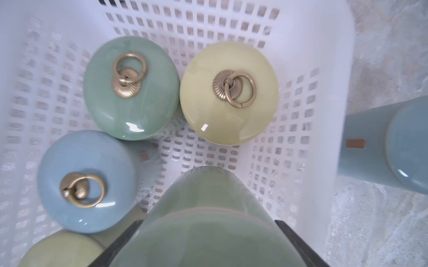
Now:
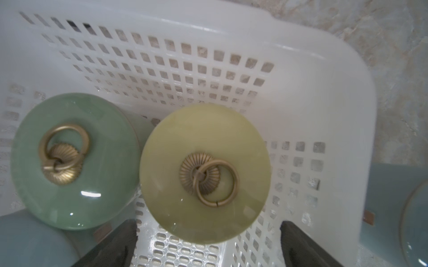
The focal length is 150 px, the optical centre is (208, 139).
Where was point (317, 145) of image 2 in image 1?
[312, 72]
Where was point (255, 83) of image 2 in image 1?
[264, 32]
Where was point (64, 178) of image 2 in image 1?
[129, 92]
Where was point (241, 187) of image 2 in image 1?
[257, 94]
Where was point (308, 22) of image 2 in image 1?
out of view
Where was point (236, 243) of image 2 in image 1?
[248, 178]
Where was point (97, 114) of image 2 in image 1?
[149, 49]
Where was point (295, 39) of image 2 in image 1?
out of view
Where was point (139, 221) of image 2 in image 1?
[165, 166]
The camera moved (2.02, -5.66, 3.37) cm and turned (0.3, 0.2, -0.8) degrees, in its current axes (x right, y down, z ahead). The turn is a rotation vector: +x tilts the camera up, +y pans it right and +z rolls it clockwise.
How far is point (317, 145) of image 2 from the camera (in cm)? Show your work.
Same point in image 1: (312, 72)
Lens distortion: small, but non-square pixels can throw off triangulation
Depth by eye ~ 9.5 cm
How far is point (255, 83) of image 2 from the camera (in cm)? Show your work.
Same point in image 1: (264, 32)
Lens distortion: small, but non-square pixels can throw off triangulation
Depth by eye ~ 11.4 cm
